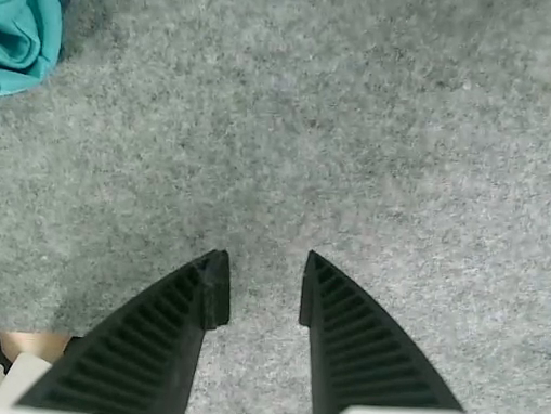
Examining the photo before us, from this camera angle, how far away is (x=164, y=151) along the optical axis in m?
0.210

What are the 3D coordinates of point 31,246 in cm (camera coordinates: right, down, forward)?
(-11.3, 1.8, 22.4)

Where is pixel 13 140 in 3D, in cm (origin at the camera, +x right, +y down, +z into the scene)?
(-11.2, -2.8, 20.3)

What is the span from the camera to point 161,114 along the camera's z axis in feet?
0.668

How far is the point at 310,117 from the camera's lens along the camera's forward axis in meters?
0.209

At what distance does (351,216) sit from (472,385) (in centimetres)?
12.6

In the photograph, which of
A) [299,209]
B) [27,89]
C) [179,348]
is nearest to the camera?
[179,348]

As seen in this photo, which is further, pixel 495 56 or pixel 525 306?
pixel 525 306

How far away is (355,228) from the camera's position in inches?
9.18

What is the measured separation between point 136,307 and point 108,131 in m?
0.119

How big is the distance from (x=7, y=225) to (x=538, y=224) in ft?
0.808

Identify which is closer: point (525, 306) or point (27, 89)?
point (27, 89)

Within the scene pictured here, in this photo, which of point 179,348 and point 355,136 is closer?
point 179,348

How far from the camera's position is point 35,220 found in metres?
0.219

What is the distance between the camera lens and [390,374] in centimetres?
9.3

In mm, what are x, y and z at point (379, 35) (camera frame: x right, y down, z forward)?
(42, -69, 196)

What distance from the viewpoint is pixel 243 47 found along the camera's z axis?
19.4 cm

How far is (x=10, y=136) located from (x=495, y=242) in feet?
0.737

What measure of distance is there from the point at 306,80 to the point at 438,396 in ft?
0.471

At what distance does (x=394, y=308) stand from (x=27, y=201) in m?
0.183

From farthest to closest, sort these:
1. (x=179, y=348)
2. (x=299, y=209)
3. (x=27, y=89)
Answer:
(x=299, y=209) → (x=27, y=89) → (x=179, y=348)

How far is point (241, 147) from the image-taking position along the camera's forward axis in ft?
0.697

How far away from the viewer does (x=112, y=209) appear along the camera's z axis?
0.220m
